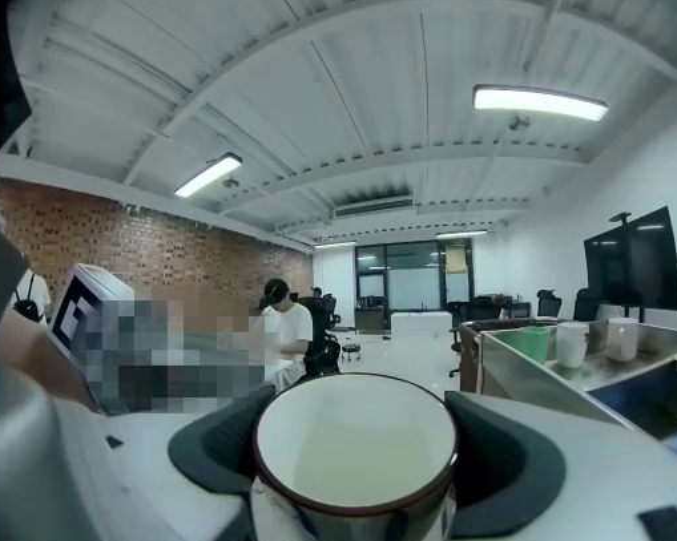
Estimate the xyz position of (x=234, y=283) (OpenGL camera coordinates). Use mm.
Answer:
(-2022, -227, -3722)

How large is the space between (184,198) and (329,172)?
7.740ft

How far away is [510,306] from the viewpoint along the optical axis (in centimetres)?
321.1

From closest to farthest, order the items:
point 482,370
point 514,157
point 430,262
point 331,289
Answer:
1. point 482,370
2. point 514,157
3. point 430,262
4. point 331,289

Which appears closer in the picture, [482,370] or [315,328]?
[482,370]

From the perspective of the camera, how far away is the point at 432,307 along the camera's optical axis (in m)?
4.547

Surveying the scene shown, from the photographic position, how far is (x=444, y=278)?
14.636 ft

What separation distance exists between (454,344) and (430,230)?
3.159 m

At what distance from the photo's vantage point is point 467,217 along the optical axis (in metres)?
4.081

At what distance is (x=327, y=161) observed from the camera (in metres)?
2.579

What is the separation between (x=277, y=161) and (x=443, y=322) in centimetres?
451.3

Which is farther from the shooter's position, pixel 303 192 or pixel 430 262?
pixel 430 262

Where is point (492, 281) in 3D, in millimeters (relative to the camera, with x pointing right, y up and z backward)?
(3713, -179, -4028)

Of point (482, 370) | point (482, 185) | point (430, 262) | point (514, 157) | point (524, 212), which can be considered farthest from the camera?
point (430, 262)

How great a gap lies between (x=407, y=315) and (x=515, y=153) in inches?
149.72

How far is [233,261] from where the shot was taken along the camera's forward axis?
374.5cm

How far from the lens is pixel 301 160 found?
8.273ft

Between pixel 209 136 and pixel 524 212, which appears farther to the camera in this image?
pixel 524 212

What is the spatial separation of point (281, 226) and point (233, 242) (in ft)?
4.020

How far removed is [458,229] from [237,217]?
499.8cm

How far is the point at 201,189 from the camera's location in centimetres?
289.0

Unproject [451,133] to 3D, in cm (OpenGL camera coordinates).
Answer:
(121.6, 158.1, -184.4)

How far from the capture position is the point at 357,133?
201.7 cm
